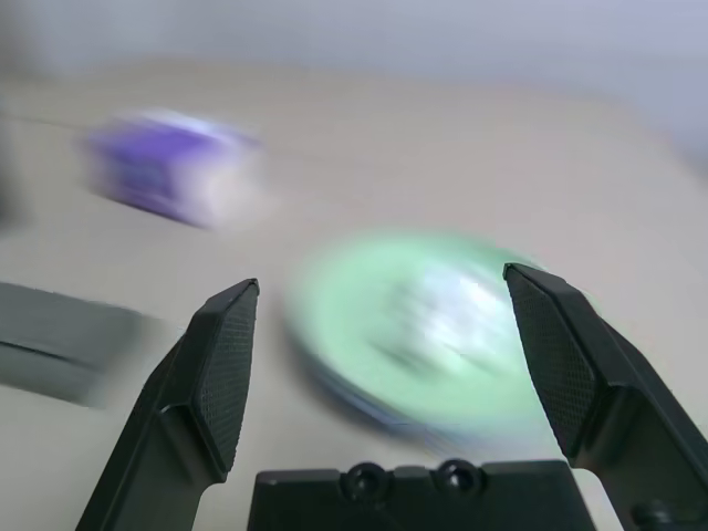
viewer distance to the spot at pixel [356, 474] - 6.3 centimetres.
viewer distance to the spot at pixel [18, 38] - 110.5 centimetres.
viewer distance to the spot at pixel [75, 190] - 45.2 centimetres.
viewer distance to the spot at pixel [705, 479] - 6.1 centimetres.
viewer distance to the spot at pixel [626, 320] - 32.8 centimetres.
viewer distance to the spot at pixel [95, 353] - 24.3 centimetres.
